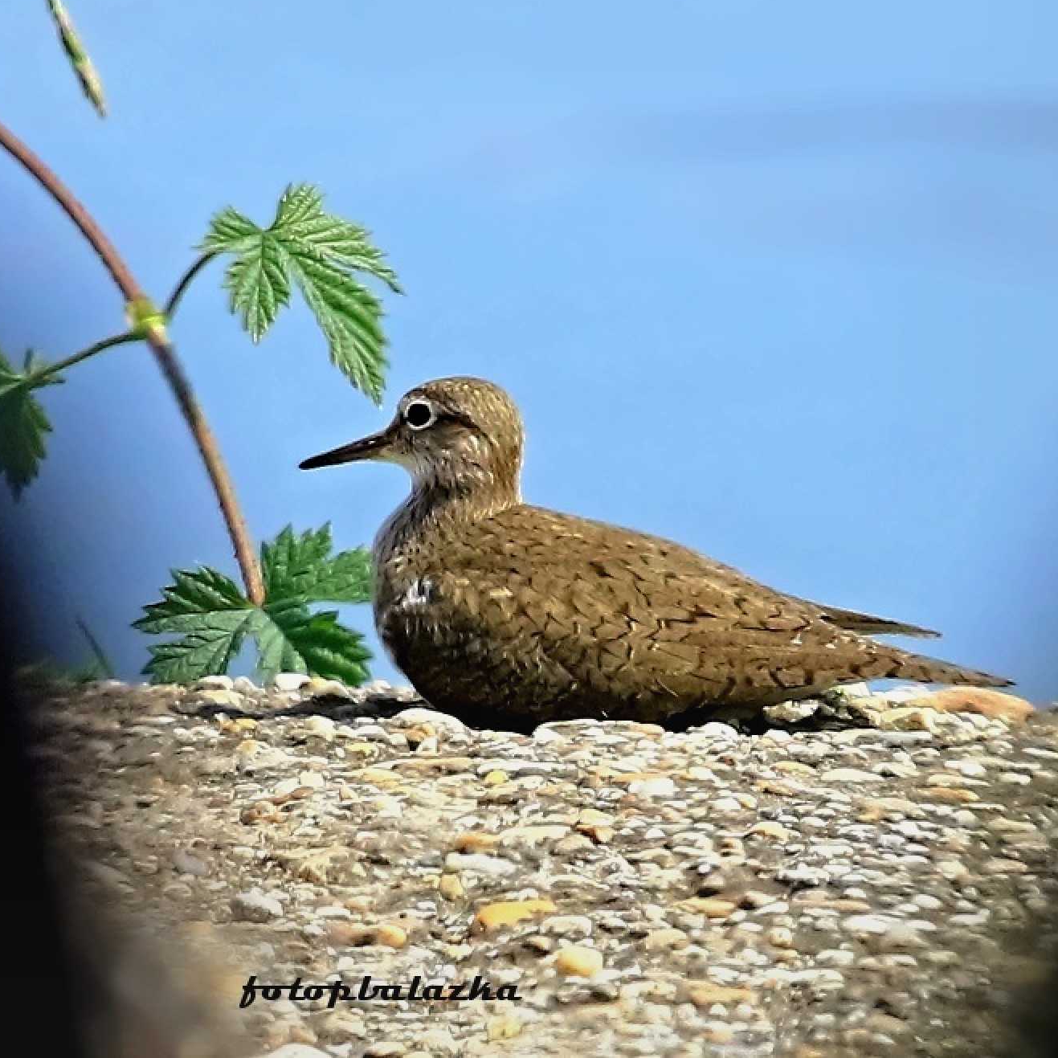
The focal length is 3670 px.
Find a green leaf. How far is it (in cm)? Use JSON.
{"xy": [238, 620], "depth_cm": 94.9}
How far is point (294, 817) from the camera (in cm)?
87.4
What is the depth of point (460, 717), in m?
0.954
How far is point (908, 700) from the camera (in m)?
0.931
